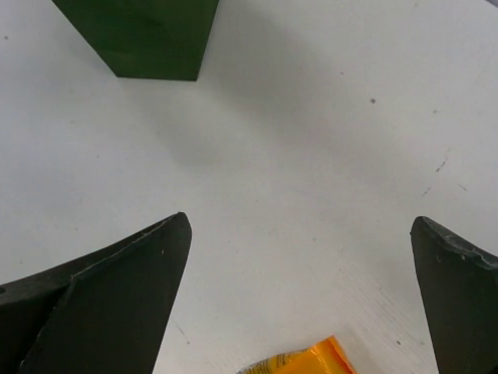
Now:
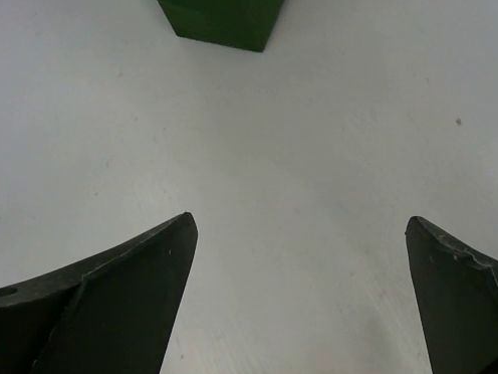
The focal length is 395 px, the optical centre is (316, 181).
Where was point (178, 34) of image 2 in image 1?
[118, 75]
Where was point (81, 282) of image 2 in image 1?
on the gripper
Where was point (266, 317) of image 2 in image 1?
[252, 291]
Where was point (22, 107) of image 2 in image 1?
out of view
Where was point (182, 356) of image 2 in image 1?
[188, 342]
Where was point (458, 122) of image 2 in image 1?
[372, 101]
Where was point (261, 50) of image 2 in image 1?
[196, 79]
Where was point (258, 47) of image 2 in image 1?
[193, 77]
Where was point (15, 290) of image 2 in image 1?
on the gripper
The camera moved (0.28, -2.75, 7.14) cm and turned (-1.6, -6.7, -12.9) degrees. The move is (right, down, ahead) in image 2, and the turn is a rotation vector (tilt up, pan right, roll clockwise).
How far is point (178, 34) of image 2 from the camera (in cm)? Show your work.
Match in image 1: (118, 75)
Lens distortion: small
With the camera's turn undone = (118, 75) rotated by (1.6, 6.7, 12.9) degrees = (199, 33)
Parallax in x = 199 - 178 = 21 px
Pixels from centre = 199 - 316 = -117 px
Depth = (focal length · move right - pixels from centre · move ahead) / parallax = (395 · 0.28 - (-117) · 7.14) / 21 = (110.6 - (-835.38)) / 21 = 945.98 / 21 = 45.0 cm
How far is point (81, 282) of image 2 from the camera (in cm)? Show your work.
Match in image 1: it moves with the camera, so can't triangulate
Depth by eye ≈ 8.3 cm
